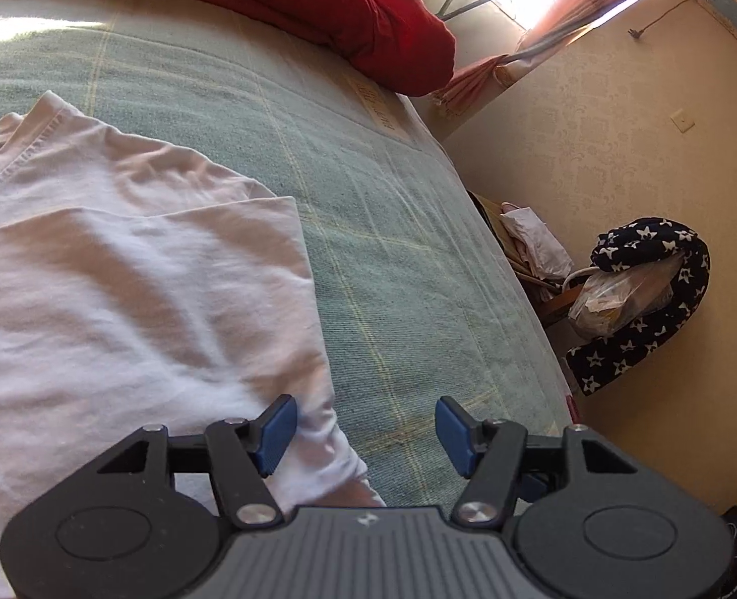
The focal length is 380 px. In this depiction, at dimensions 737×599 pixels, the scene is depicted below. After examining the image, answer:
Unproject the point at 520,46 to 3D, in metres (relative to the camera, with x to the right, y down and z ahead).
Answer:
(0.734, -1.234, 1.409)

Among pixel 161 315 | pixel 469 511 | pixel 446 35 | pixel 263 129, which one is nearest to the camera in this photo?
pixel 469 511

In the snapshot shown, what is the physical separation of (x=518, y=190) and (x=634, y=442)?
115.7cm

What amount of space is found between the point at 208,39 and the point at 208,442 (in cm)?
39.6

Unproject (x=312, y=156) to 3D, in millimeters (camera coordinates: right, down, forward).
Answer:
(-47, -123, 304)

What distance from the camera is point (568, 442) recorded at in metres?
0.077

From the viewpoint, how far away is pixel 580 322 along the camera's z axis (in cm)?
85.2

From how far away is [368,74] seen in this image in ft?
1.939

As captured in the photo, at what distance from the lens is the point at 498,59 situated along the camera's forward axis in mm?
1514

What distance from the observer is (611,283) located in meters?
0.834

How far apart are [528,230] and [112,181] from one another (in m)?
1.150

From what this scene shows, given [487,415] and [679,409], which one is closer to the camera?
[487,415]

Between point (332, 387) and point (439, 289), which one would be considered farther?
point (439, 289)

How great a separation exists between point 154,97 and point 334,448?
0.256m

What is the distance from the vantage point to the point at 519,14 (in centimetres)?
144.7

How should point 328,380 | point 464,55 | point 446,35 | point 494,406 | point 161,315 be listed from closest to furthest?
point 161,315
point 328,380
point 494,406
point 446,35
point 464,55

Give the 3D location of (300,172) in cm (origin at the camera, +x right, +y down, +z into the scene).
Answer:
(-5.2, -9.8, 27.6)

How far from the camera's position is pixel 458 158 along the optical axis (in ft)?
5.510

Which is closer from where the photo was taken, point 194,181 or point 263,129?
point 194,181

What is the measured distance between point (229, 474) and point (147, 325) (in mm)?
87

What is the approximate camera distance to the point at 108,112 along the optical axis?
173mm

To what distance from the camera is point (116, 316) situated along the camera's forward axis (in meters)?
0.120

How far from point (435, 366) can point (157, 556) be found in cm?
24.0
